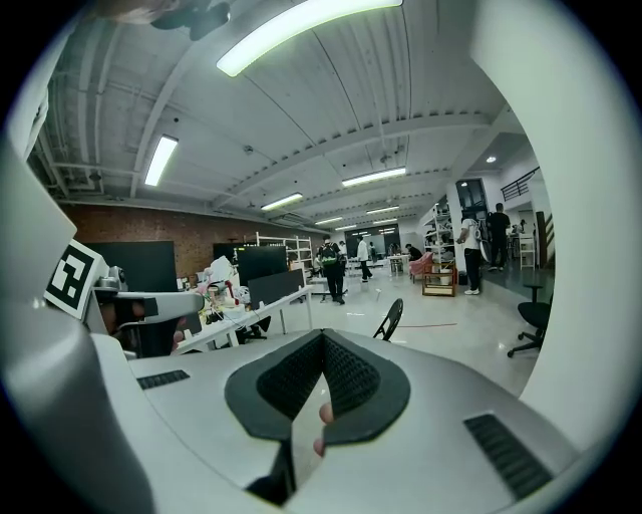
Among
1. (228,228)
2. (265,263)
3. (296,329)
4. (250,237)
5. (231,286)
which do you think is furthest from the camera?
(250,237)

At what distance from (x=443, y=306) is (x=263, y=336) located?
3.01 m

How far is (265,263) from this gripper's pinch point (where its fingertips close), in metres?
1.41

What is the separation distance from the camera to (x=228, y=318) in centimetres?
90.3

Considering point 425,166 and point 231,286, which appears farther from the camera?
point 425,166

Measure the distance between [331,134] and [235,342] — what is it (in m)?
2.73

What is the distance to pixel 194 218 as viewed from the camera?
3048 mm

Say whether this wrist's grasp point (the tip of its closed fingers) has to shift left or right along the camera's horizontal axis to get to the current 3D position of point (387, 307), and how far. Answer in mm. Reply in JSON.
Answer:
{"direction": "right", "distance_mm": 1241}

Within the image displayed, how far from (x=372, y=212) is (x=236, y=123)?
4.55 meters

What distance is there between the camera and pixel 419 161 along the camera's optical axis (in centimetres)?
261.5

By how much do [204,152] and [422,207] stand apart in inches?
246.03

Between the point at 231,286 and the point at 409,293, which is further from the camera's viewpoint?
the point at 409,293

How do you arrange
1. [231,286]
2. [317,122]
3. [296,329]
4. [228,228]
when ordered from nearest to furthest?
[231,286]
[317,122]
[296,329]
[228,228]

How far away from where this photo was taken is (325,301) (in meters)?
3.58

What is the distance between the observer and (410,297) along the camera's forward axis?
9.732ft

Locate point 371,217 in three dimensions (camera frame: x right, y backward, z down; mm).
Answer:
(1721, -5152, -1310)

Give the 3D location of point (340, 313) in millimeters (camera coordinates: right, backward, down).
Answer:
(329, -2746, 1132)

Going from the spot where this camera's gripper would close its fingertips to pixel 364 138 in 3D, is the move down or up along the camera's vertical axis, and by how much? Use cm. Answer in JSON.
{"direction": "up", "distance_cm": 169.6}

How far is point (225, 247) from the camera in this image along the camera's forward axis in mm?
3249

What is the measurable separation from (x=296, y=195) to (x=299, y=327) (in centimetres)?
265.1

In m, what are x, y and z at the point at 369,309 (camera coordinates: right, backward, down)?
(0.892, -2.742, 1.069)

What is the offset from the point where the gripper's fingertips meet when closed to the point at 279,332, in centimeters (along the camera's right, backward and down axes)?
(-68.8, -207.9, 119.3)

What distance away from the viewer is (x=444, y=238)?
12.495ft

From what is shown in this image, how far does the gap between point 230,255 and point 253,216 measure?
5.807 ft

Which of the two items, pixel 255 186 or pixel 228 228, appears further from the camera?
pixel 228 228

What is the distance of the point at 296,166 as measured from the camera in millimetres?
2325

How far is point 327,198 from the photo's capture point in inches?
166.47
